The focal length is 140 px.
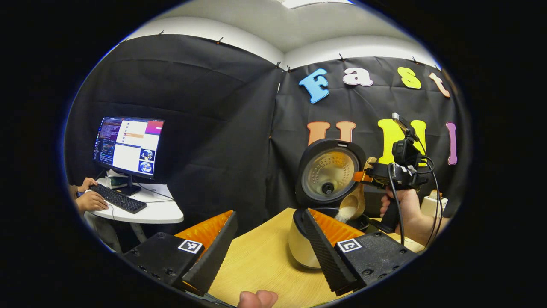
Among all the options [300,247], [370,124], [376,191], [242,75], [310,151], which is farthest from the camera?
[242,75]

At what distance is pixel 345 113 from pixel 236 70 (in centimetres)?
83.2

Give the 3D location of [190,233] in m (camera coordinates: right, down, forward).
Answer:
(-0.068, 0.074, 0.079)

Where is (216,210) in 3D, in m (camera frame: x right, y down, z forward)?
(-0.366, 0.401, 0.760)

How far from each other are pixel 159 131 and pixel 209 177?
429mm

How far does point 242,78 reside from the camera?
32.32 inches

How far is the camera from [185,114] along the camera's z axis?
61.3 centimetres

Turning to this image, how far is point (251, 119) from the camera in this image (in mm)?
937

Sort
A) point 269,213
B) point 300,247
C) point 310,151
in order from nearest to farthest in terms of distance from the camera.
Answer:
point 300,247, point 310,151, point 269,213

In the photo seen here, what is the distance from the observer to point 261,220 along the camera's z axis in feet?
3.196

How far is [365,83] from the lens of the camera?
0.636 metres

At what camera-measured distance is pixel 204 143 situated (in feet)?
2.370

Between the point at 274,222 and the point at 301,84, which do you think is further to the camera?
the point at 301,84

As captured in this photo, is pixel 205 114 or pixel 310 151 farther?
pixel 205 114

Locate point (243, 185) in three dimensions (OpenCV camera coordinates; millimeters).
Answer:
(-199, 234, 894)

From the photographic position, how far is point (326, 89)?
850mm

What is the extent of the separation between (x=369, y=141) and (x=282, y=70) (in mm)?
1117

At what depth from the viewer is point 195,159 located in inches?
27.02

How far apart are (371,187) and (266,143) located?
79.6 centimetres

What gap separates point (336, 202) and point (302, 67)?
1296 mm

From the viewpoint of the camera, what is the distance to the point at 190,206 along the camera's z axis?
0.650 m

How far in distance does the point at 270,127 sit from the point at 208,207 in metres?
0.808

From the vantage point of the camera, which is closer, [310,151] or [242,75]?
[310,151]
